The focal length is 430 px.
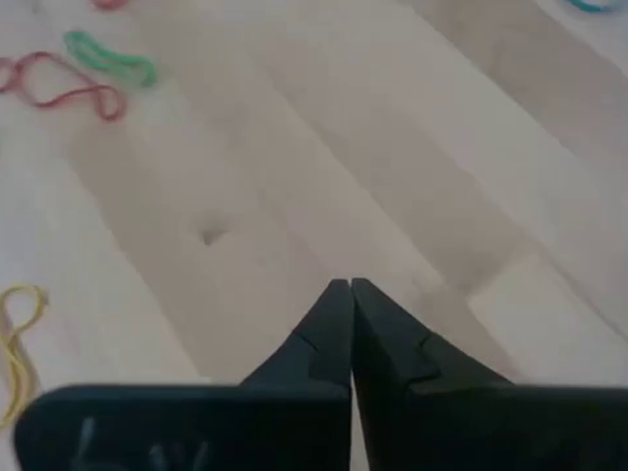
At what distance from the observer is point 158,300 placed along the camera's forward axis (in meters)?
0.257

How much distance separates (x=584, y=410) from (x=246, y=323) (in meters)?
0.219

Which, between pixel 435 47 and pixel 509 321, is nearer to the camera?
pixel 509 321

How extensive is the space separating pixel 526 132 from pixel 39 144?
0.320m

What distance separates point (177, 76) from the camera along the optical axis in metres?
0.286

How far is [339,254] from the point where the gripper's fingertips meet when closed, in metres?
0.130

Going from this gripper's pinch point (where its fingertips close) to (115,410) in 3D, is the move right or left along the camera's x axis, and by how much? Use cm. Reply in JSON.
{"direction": "left", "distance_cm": 2.4}

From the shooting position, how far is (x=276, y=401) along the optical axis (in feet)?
0.114

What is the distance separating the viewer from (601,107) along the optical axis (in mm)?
223

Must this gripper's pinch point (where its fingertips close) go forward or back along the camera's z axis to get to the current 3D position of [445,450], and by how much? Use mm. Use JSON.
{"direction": "back", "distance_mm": 60}

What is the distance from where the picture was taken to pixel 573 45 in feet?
0.762

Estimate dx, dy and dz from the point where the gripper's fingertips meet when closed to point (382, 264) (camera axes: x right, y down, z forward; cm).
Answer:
(2.9, -0.3, 12.3)

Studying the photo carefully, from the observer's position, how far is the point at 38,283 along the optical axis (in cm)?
27.9

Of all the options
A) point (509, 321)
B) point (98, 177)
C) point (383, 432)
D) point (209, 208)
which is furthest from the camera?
point (98, 177)

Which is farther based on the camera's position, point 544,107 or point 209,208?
point 209,208

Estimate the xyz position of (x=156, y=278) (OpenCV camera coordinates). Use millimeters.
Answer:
(-97, 26, 261)

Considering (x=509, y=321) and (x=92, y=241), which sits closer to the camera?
(x=509, y=321)

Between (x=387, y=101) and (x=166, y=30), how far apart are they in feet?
0.547

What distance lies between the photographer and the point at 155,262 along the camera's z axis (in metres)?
0.263

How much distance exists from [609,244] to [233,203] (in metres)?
0.201

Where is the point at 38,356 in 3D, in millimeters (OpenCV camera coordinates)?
(-178, 78, 269)

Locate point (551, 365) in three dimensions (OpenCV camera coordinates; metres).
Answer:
(0.114, 0.063, 0.206)

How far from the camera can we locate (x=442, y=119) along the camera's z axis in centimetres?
24.0

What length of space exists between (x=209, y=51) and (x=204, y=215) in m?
0.113

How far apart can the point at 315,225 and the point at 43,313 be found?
18.9 cm

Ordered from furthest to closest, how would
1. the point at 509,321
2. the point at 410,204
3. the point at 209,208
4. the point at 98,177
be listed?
the point at 98,177
the point at 209,208
the point at 410,204
the point at 509,321

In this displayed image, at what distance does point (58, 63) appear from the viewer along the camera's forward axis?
31.2cm
